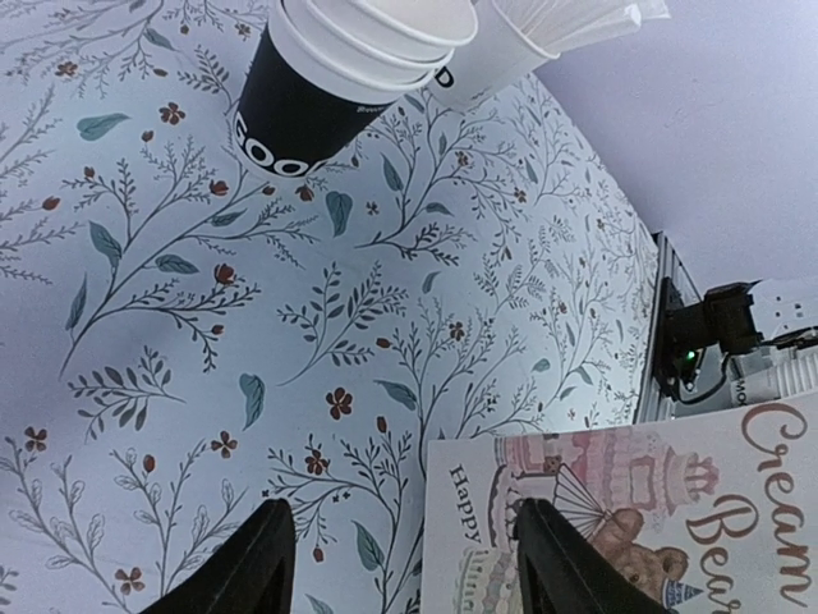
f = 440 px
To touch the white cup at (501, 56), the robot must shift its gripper 79 millimetres to the right, 134 millimetres up and 313 millimetres forward.
